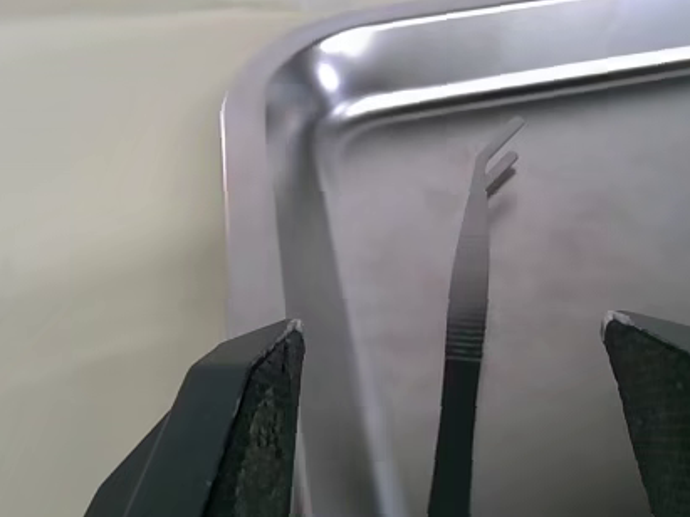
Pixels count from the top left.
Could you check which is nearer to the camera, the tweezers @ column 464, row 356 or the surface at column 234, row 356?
the surface at column 234, row 356

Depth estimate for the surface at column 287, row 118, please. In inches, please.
8.2 in

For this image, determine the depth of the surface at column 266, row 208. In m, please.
0.172 m

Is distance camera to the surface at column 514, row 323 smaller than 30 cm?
yes

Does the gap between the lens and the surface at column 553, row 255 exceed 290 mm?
no

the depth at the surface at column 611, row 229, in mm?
179 mm

